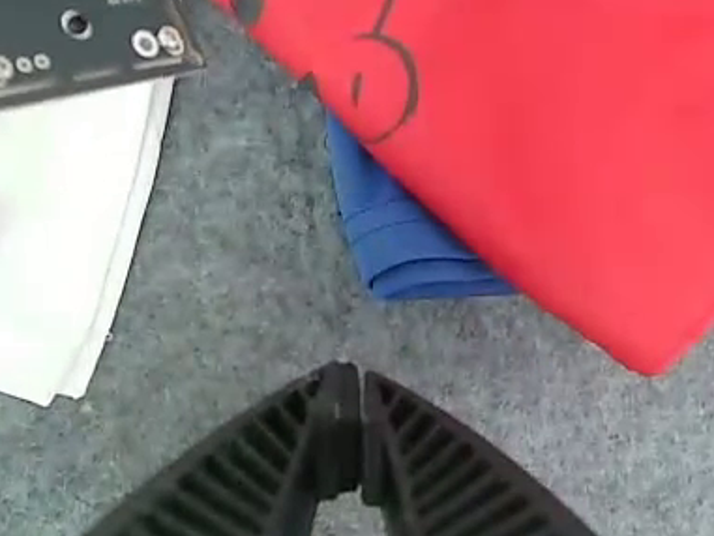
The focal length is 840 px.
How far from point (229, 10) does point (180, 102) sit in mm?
40

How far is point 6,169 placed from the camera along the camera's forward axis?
22.7 cm

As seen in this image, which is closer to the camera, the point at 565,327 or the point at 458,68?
the point at 458,68

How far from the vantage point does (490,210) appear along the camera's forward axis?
0.202 metres

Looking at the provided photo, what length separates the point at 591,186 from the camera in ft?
0.668

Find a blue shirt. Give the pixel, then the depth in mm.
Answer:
(403, 242), 208 mm

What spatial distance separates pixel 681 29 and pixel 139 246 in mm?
156

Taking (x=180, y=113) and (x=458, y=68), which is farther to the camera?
(x=180, y=113)

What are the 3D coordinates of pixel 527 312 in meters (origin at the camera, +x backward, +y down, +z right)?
(-0.258, 0.014, 0.053)

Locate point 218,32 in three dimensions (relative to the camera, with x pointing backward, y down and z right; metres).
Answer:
(-0.240, -0.066, -0.039)

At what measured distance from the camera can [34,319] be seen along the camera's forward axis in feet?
0.753

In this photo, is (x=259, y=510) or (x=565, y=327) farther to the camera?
(x=565, y=327)

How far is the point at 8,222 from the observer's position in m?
0.228

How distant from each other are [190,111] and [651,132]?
0.124m

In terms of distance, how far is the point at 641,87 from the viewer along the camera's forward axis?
0.210 m

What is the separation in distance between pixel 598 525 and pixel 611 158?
0.125 meters

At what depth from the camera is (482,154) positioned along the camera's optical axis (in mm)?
203

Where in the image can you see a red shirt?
[609, 47]

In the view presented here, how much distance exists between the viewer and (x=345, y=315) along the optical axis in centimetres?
24.7
